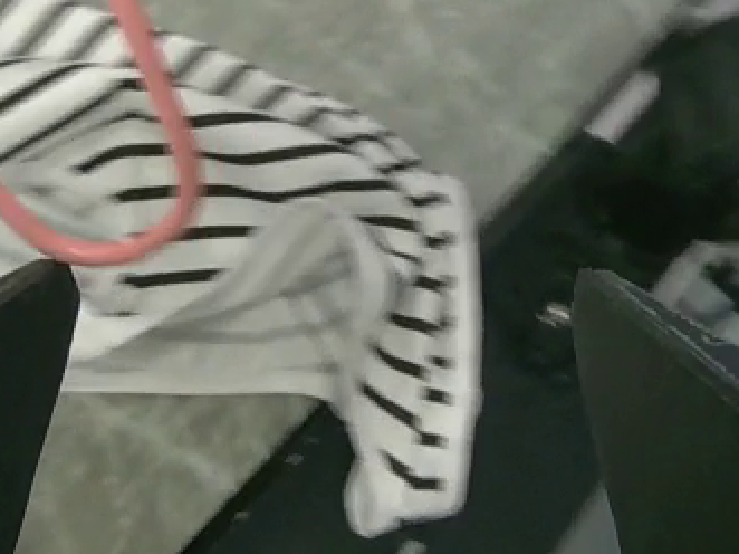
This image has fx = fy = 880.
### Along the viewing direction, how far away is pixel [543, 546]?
400 mm.

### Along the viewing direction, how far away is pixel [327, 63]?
439 mm.

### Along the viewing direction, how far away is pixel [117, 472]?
362 mm.

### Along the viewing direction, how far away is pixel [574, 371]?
425 mm.

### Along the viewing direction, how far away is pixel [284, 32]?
437 mm.

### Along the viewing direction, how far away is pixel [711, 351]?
106 mm.

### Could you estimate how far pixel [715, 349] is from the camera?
107 mm.

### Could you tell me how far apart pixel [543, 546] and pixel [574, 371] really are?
80 mm.

